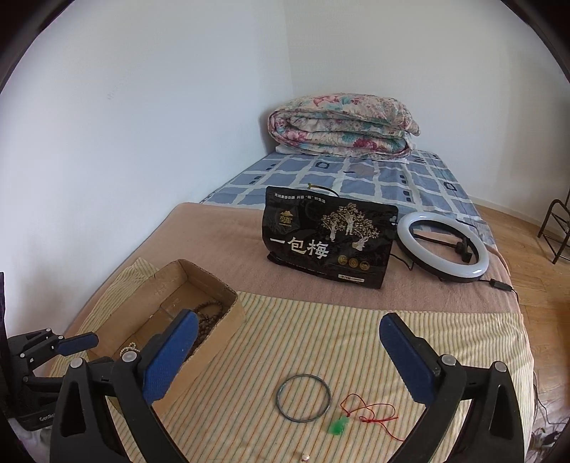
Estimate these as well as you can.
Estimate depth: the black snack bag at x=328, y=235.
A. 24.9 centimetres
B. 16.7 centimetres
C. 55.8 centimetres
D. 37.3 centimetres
D
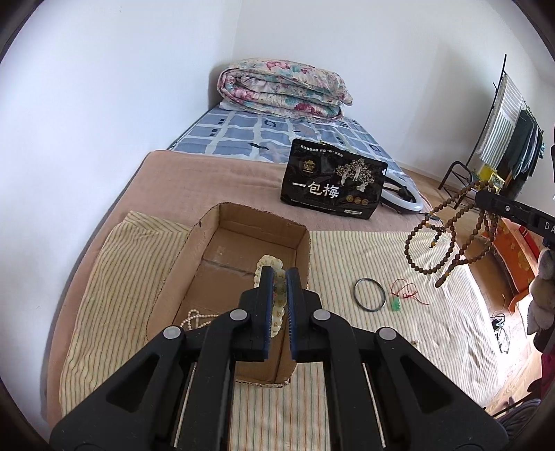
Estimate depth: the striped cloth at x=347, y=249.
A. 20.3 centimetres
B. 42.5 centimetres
B
